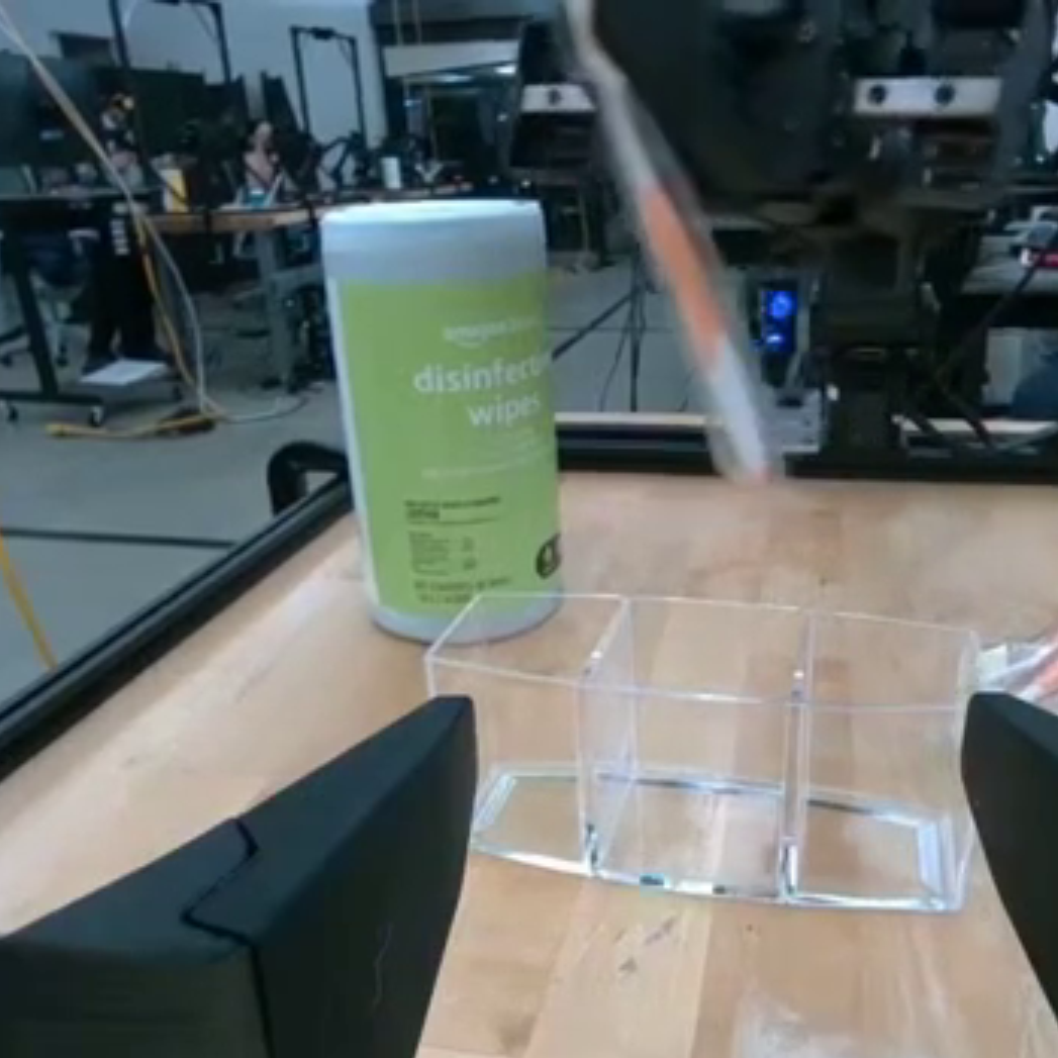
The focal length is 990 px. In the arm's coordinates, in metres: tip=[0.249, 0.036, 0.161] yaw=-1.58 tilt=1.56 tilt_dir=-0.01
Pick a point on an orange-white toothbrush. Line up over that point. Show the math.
Orange-white toothbrush: at (680, 280)
Where the gripper would land: below the picture
Offset right in the picture ≈ 0.006 m
Offset up in the picture ≈ 0.179 m
Picture right, in the arm's axes = (cos(yaw), sin(yaw)) = (cos(-1.58), sin(-1.58)) = (-0.009, -1.000)
Picture up, in the arm's axes = (-sin(yaw), cos(yaw)) = (1.000, -0.009)
Move = offset right · picture right + offset up · picture up = 0.006 · (-0.009, -1.000) + 0.179 · (1.000, -0.009) = (0.179, -0.008) m
Target = tip + move = (0.249, 0.036) + (0.179, -0.008) = (0.428, 0.028) m
Length of the move = √(0.179² + (-0.008)²) = 0.179 m
Already lined up (within 0.02 m)? 0.179 ≥ 0.02, so no
